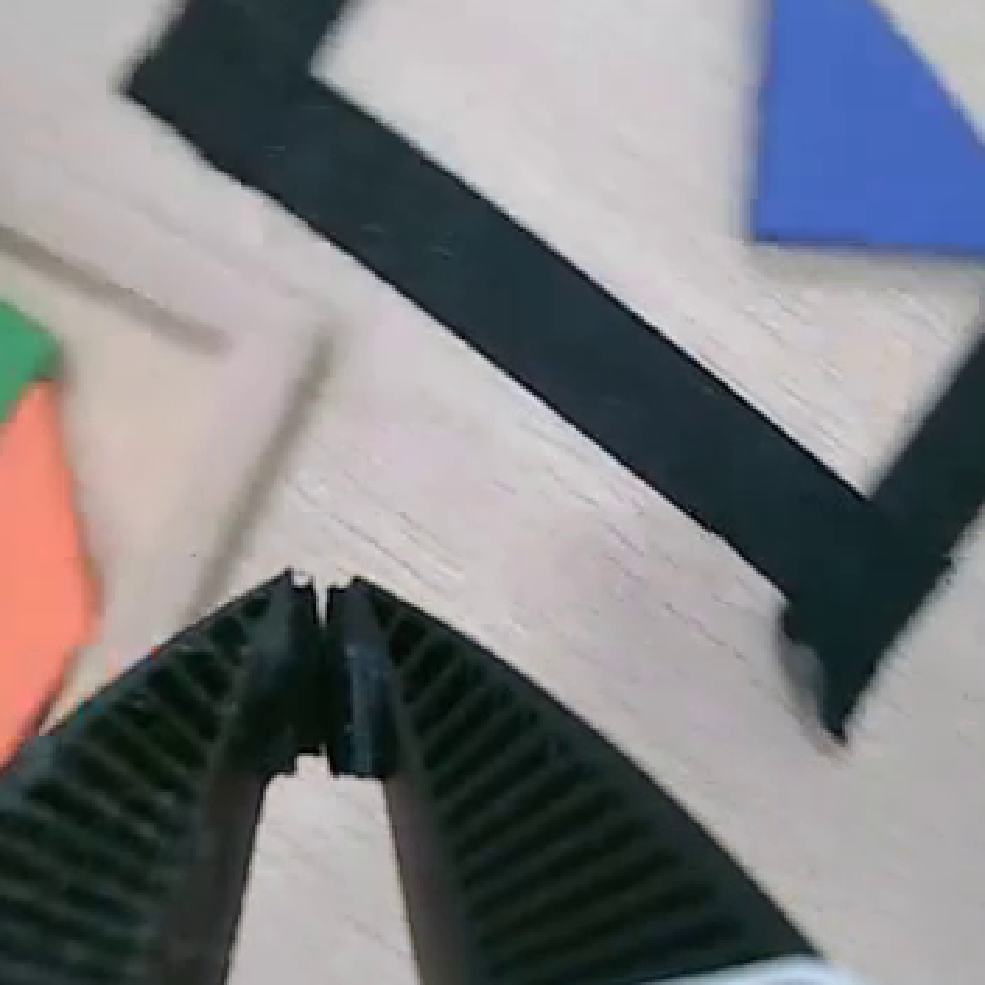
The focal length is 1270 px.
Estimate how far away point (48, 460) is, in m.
0.18
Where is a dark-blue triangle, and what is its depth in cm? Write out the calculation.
Location: (868, 90)
Opposite edges: (748, 211), (934, 67)
Apparent size = sqrt((934 - 748)**2 + (211 - 67)**2) = 235 px
Real size ~ 3.2 cm
Distance from the camera = focal length * real size / apparent size = 1270 * 3.2 / 235 = 17.3 cm
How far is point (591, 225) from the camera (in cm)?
18.3
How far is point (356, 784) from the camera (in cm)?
18.8
